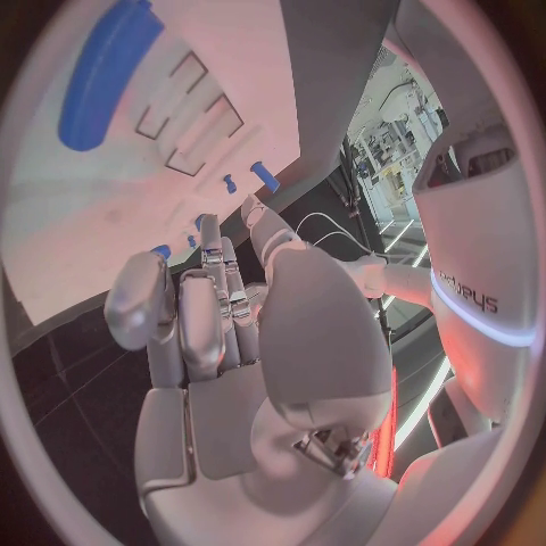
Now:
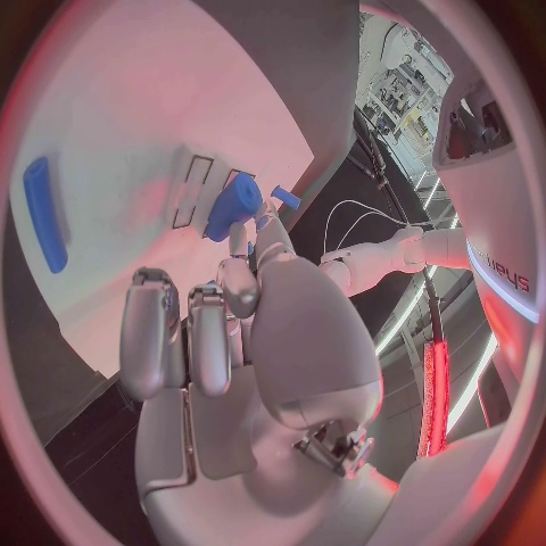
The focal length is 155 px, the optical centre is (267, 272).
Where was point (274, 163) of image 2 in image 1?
[274, 146]
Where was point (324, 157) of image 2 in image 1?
[308, 163]
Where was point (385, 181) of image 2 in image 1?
[356, 211]
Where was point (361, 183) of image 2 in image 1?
[334, 205]
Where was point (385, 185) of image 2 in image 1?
[355, 216]
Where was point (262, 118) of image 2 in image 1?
[281, 102]
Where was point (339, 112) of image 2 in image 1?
[333, 132]
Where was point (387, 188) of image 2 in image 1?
[357, 218]
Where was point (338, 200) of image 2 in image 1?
[312, 211]
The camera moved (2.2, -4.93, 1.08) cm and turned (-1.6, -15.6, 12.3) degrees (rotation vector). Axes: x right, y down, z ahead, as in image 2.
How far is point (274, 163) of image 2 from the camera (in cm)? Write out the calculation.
In image 1: (274, 146)
Lens distortion: too large to triangulate
Estimated depth ≈ 18.9 cm
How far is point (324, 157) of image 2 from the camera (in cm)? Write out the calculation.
In image 1: (308, 163)
Lens distortion: too large to triangulate
Estimated depth ≈ 34.3 cm
